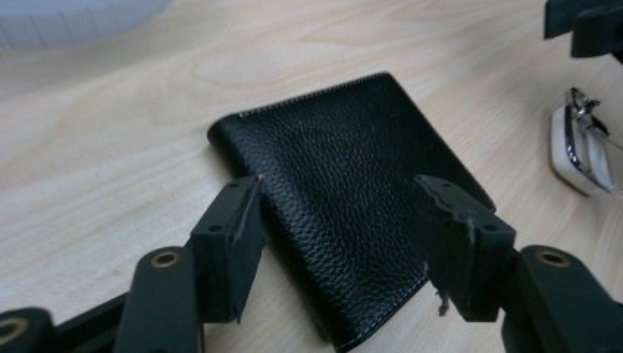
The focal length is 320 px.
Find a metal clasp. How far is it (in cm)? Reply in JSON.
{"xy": [585, 147], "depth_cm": 21.9}
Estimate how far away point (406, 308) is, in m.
0.13
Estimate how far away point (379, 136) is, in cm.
15.6
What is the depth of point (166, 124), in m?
0.13
